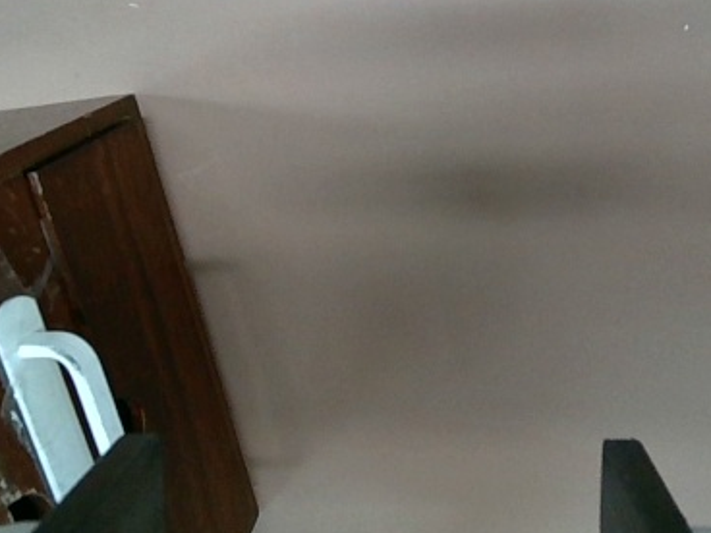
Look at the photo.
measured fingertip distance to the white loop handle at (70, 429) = 28.9 cm
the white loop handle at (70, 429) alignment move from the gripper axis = left by 17.1 cm; down by 11.4 cm
